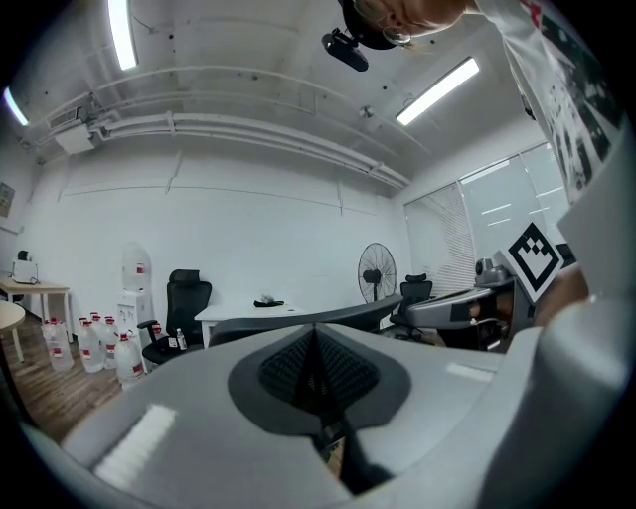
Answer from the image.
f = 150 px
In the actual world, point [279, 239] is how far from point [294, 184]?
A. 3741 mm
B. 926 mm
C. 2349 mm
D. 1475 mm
B. 926 mm
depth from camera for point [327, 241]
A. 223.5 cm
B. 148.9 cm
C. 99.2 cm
A. 223.5 cm
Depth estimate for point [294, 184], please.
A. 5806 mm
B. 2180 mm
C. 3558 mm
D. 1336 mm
B. 2180 mm
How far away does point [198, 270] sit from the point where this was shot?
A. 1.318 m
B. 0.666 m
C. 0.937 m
A. 1.318 m
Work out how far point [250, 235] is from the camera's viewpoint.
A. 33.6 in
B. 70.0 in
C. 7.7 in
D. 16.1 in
B. 70.0 in
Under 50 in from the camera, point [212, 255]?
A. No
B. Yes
A. No
